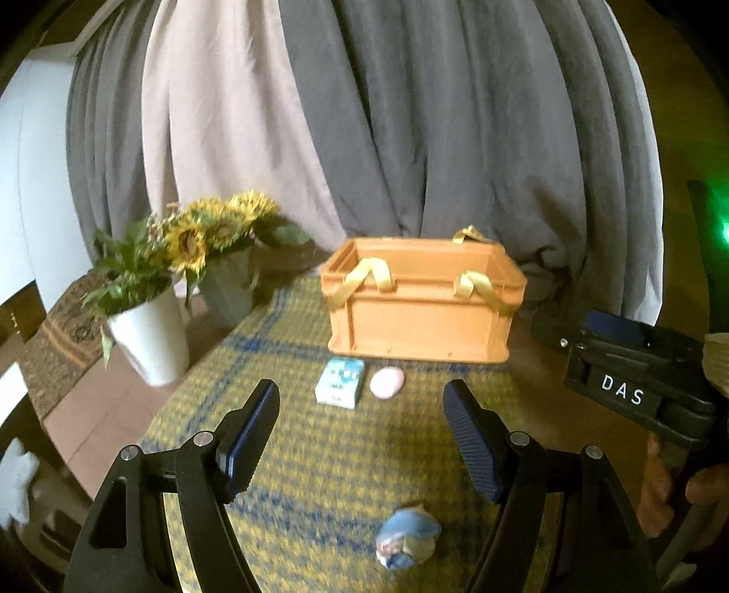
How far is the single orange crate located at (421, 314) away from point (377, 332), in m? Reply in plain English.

The single orange crate located at (421, 314) and point (377, 332) are 0.074 meters apart.

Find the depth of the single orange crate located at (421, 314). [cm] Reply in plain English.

The distance between the lens and the single orange crate located at (421, 314) is 39.1 centimeters.

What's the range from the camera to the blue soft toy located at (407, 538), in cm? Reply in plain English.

The blue soft toy located at (407, 538) lies at roughly 17.4 centimeters from the camera.

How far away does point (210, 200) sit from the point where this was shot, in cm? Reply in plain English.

The depth of point (210, 200) is 44.0 centimeters.

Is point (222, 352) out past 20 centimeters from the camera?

yes

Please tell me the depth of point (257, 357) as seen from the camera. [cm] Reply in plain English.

The z-distance from the camera to point (257, 357) is 44.8 centimeters.

